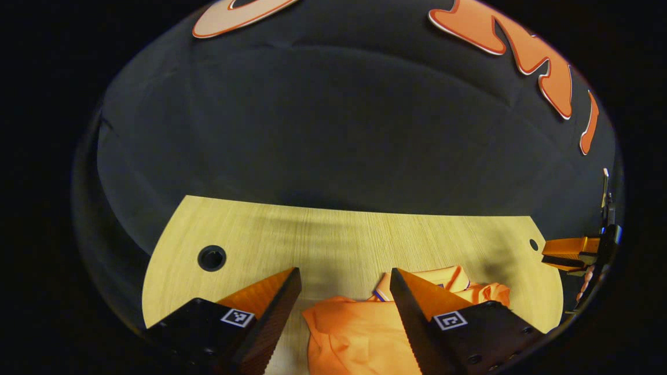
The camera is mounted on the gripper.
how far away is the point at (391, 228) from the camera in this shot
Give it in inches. Somewhere near 13.7 inches.
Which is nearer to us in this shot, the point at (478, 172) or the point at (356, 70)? I'd say the point at (356, 70).
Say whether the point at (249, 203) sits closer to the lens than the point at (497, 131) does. No
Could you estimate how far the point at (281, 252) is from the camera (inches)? 11.1 inches.
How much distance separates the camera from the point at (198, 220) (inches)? 12.0 inches from the camera.
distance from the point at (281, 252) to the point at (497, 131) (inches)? I get 17.3 inches.
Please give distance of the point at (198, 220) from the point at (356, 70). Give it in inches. Just about 16.0 inches.
